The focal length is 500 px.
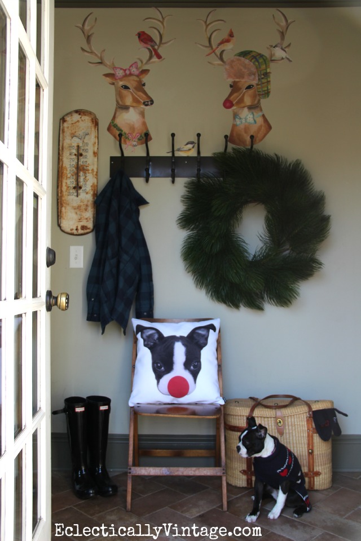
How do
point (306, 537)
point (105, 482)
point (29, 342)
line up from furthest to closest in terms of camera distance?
point (105, 482) → point (306, 537) → point (29, 342)

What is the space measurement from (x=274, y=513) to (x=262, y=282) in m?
1.16

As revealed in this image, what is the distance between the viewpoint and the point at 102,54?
296 centimetres

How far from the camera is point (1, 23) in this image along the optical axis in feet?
3.59

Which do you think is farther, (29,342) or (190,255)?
(190,255)

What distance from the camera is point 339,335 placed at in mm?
2945

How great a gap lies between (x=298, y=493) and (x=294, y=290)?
1.09 meters

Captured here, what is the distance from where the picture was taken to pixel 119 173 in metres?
2.88

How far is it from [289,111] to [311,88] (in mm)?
194

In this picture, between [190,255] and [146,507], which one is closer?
[146,507]

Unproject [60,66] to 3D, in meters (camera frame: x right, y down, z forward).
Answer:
(-0.72, -1.21, 2.96)

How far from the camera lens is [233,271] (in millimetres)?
2775

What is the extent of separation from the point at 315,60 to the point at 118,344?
2057mm

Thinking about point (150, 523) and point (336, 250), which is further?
point (336, 250)

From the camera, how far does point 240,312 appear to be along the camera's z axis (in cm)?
294

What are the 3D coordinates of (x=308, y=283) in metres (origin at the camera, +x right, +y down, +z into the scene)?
(0.76, 0.07, 2.94)

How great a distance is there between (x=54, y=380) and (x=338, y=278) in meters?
1.78

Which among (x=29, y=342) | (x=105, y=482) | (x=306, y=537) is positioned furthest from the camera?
(x=105, y=482)

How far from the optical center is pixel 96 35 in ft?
9.71

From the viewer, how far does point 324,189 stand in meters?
2.96

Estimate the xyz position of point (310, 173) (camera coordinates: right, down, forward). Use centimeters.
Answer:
(77, -58, 296)

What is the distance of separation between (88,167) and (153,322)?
1.00 metres

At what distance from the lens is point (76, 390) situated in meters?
2.92
